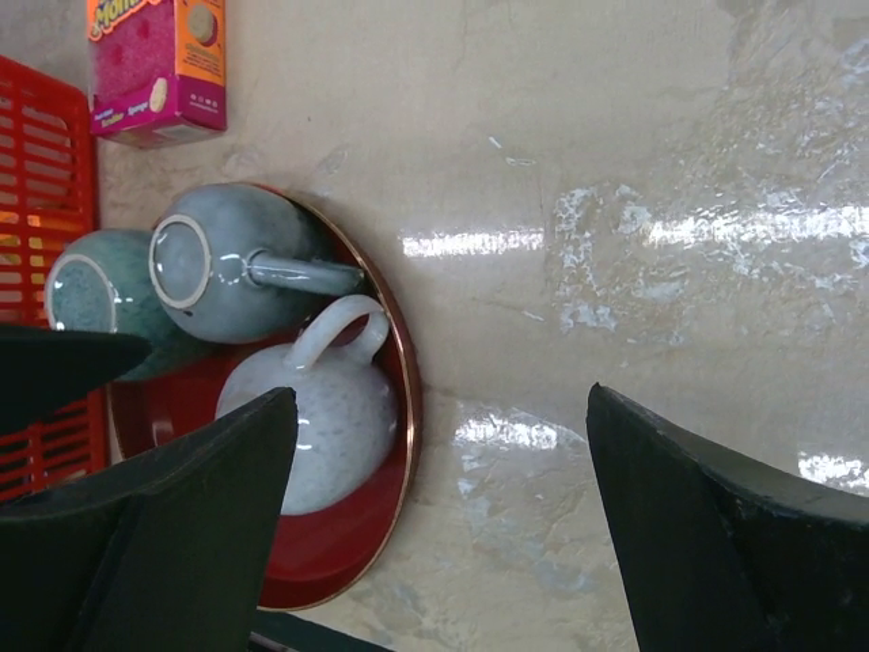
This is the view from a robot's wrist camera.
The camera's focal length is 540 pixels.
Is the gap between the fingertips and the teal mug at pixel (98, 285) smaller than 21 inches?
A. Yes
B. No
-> A
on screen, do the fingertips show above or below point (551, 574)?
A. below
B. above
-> B
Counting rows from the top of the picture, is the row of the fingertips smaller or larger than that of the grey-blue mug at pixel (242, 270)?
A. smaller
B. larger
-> B
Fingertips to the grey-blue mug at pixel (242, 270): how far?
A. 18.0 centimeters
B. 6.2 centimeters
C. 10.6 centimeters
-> A
